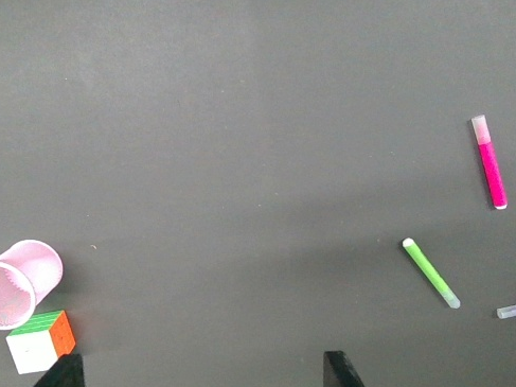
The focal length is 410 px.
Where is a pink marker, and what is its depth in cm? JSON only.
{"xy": [490, 163], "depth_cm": 53.9}
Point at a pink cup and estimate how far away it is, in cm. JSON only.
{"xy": [2, 288], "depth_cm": 52.2}
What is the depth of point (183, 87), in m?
0.523
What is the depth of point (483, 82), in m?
0.520
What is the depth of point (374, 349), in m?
0.625
